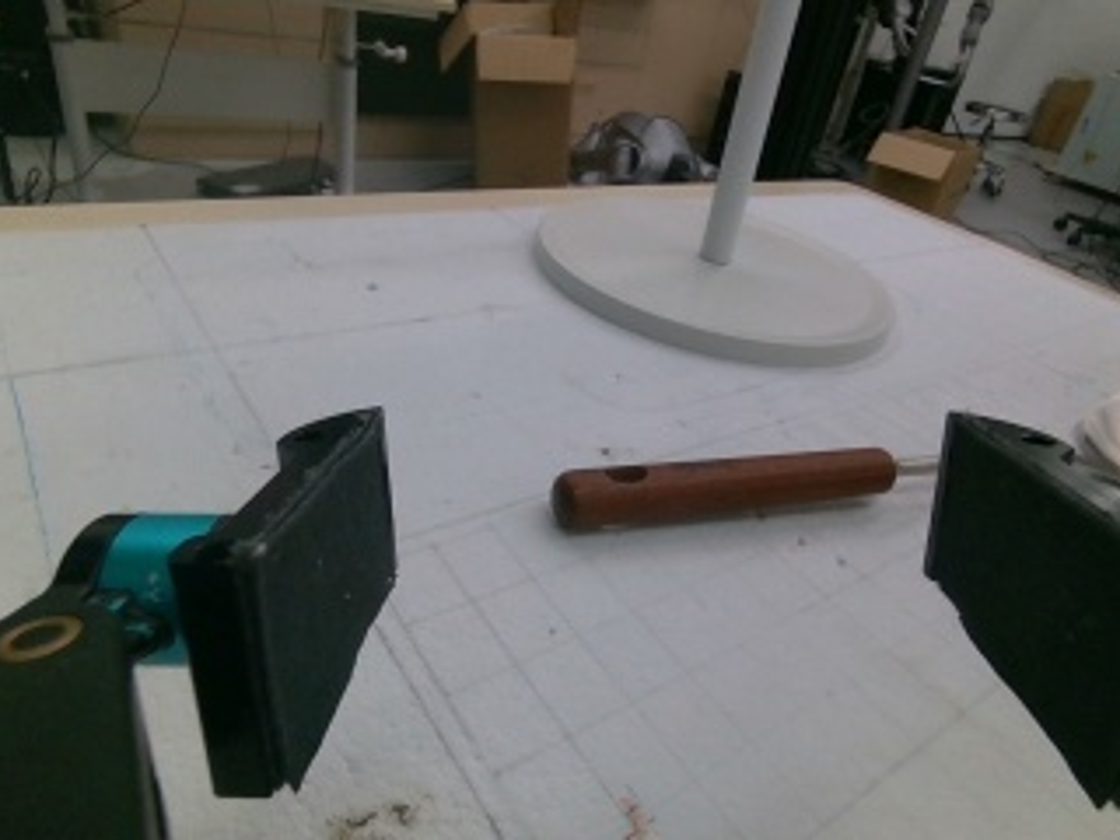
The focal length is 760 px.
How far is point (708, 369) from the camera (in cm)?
35.0
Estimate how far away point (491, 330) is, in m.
0.346
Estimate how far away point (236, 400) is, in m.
0.269
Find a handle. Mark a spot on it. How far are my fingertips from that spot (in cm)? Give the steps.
Where the fingertips would meet: pixel (653, 470), depth ≈ 11.4 cm
Handle: pixel (722, 488), depth ≈ 25.1 cm
Forward = object depth - fingertip depth = 25.1 - 11.4 = 13.7 cm
Right of the fingertips ≈ 3.5 cm
Down from the fingertips ≈ 1.5 cm
Straight-line distance = sqrt(forward^2 + right^2 + down^2) = sqrt(13.7^2 + 3.5^2 + 1.5^2) = 14.2 cm
